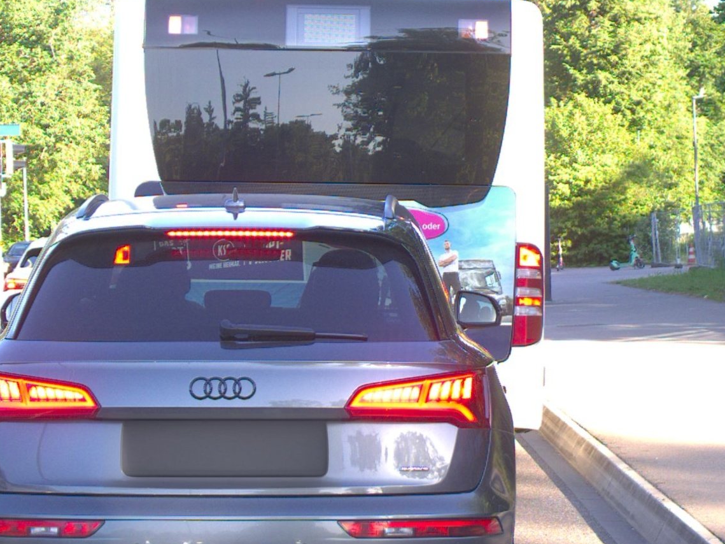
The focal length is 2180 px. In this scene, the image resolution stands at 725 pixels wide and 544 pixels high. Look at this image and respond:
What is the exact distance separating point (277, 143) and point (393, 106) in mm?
694

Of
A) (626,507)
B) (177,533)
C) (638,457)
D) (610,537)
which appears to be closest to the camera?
(177,533)

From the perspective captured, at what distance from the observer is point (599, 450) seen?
14.2 metres

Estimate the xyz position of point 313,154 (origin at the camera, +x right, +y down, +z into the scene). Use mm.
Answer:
(-275, -657, 12260)

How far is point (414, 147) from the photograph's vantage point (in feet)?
40.4

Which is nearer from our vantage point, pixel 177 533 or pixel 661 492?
pixel 177 533

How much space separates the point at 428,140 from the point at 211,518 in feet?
19.9

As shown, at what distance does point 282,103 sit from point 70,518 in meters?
6.12

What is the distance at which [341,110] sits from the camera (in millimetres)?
12292

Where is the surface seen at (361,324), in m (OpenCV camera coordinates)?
(0.00, 0.17, 7.19)

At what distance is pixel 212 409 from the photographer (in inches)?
260

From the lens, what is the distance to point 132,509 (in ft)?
21.4

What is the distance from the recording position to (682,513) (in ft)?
34.6

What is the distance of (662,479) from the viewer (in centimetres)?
1201

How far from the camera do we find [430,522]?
656 cm

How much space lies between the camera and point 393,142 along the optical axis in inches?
486

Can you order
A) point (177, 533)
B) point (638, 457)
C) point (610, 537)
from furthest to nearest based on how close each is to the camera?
point (638, 457) > point (610, 537) > point (177, 533)

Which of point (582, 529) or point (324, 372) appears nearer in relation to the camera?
point (324, 372)

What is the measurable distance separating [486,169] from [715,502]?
8.10 ft

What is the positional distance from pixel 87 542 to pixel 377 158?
19.8ft

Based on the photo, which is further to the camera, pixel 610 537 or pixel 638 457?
pixel 638 457

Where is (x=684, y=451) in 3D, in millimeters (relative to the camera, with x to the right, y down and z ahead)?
(1956, 1084, 13257)

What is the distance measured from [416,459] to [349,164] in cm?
580
